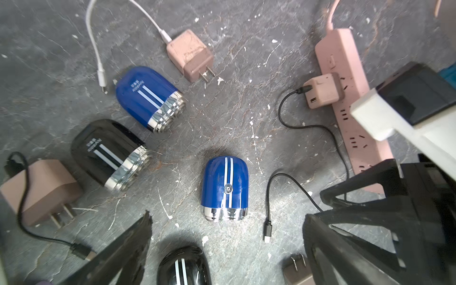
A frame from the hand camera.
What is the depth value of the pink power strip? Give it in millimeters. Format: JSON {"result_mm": 234}
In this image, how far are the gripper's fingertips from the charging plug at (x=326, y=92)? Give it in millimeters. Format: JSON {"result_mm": 221}
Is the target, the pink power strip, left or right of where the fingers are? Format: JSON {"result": "right"}
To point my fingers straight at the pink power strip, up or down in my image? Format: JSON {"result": "up"}
